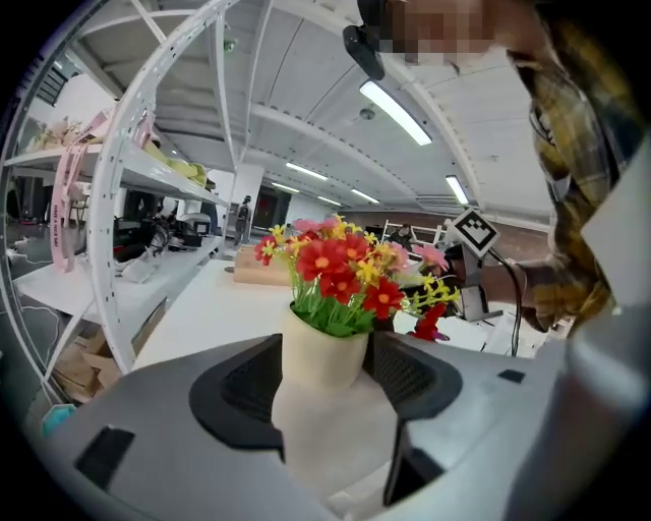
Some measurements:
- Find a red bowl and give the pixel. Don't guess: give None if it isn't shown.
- None
